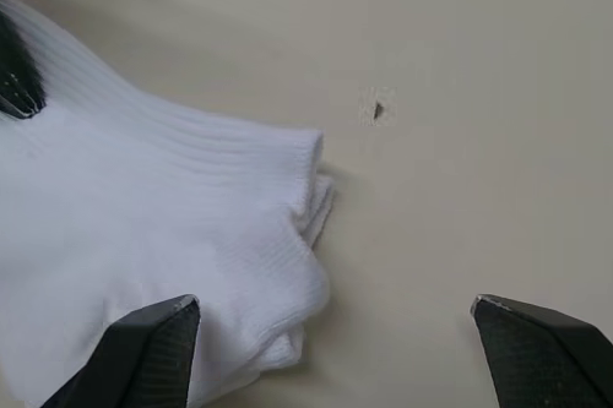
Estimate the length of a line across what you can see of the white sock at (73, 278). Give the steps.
Actual size ≈ 9.3 cm
Edge pixels: (20, 398), (154, 96)
Size in the image = √((154 − 20)² + (398 − 96)²) = 330 px
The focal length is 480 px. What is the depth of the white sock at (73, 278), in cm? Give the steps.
Distance from the camera = focal length × actual size ÷ size in the image = 480 × 9.3 ÷ 330 = 13.5 cm
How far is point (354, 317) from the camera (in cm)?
11.8
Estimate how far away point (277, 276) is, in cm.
10.8
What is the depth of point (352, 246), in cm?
12.7
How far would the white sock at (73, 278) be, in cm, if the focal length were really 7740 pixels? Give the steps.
Distance from the camera = focal length × actual size ÷ size in the image = 7740 × 9.3 ÷ 330 = 218.1 cm
